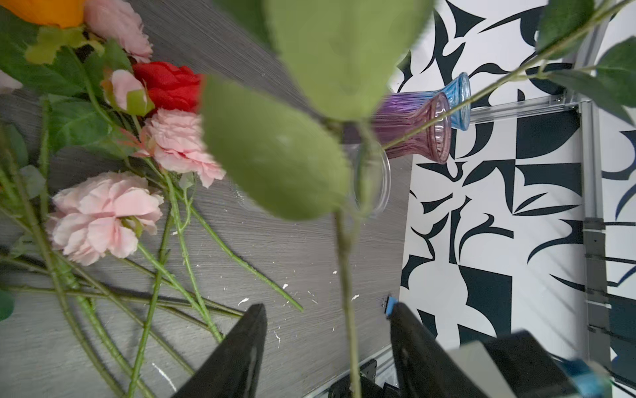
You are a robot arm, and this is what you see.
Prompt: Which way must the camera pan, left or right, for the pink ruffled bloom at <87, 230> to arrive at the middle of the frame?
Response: left

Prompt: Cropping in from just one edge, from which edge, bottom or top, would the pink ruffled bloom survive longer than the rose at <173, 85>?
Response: top

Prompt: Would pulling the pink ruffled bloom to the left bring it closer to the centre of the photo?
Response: no

